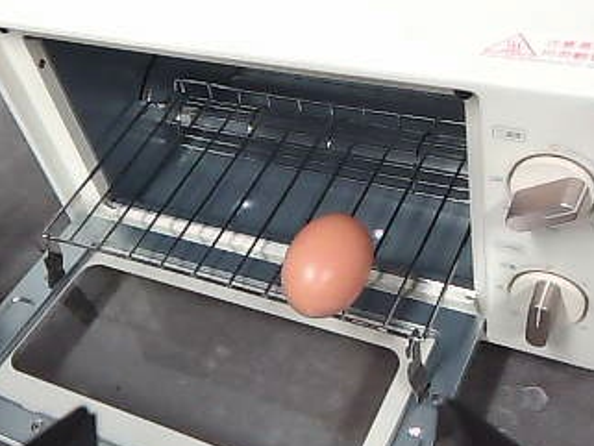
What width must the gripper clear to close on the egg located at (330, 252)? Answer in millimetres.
44 millimetres
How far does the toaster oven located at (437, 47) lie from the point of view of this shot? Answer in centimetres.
35.2 centimetres
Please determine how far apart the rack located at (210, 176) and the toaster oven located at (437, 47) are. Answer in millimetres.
292 millimetres
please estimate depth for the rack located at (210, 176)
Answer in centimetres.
61.8 centimetres
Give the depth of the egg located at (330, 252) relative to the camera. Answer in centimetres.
42.1 centimetres
